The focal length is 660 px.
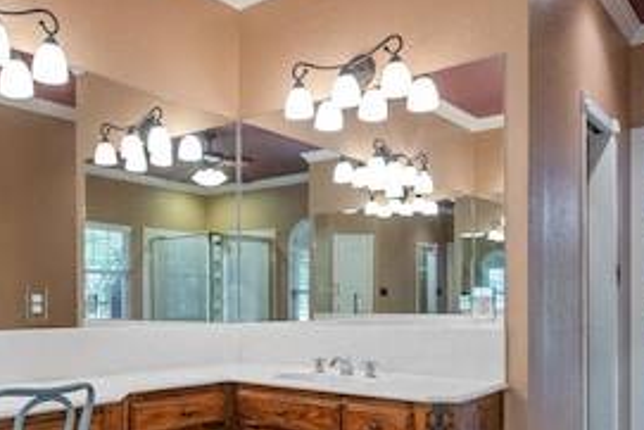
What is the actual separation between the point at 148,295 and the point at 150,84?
997 millimetres

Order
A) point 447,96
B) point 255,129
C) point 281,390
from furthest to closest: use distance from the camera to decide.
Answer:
point 255,129, point 447,96, point 281,390

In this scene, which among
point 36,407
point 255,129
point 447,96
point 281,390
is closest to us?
point 36,407

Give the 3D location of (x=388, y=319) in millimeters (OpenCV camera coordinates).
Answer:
(299, 509, 3149)

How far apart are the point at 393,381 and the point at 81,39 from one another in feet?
6.39

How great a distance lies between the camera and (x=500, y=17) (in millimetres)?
2920

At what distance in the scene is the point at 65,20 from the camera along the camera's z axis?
9.16ft

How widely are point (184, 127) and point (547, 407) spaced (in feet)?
7.02

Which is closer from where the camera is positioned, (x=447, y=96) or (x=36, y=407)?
(x=36, y=407)

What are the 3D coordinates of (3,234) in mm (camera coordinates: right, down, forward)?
(-1221, 71, 2398)

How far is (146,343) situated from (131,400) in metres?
0.68

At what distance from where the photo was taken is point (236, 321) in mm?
3446

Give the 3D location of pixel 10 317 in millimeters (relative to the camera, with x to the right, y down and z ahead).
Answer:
(-1203, 390, 2371)

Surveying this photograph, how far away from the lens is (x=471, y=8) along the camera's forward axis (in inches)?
118

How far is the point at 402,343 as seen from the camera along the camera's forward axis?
3.01m

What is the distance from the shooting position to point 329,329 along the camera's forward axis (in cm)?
324

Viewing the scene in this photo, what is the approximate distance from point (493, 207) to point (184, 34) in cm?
172

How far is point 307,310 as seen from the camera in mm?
3384

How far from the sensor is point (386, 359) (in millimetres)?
3039

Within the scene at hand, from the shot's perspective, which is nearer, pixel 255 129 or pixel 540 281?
pixel 540 281

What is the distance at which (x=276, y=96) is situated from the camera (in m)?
3.57

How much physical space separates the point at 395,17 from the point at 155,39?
1104 mm

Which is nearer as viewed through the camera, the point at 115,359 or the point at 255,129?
the point at 115,359
